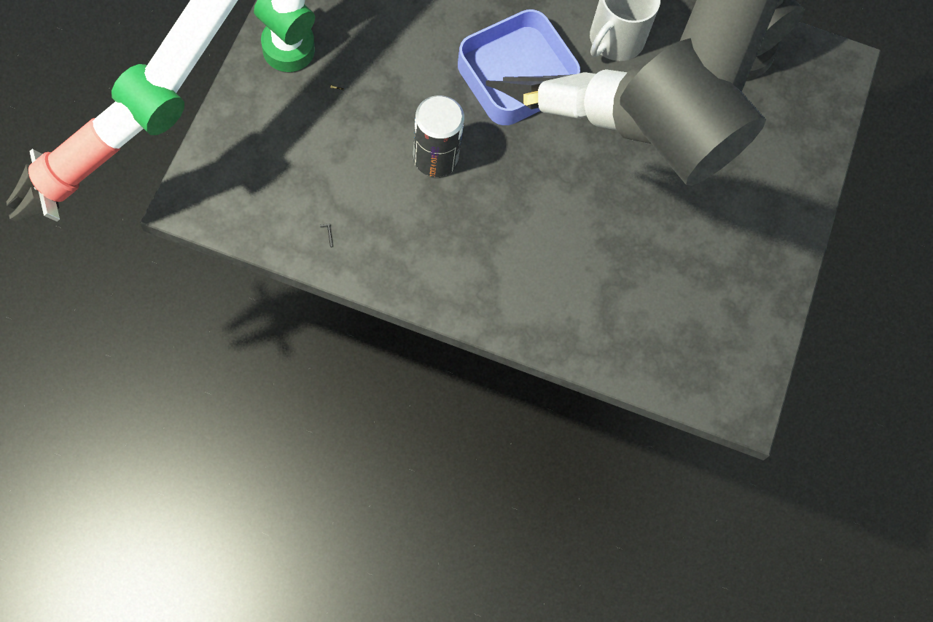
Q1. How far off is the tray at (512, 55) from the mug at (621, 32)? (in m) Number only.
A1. 0.17

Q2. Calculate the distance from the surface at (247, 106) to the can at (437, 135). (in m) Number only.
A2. 0.31

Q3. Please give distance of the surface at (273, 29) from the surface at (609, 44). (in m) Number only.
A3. 0.49

